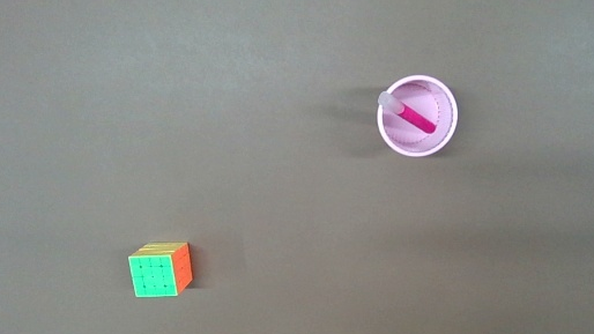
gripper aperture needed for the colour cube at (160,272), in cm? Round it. roughly 8cm
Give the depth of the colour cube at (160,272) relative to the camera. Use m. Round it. roughly 0.60m
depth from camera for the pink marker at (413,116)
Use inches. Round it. roughly 21in
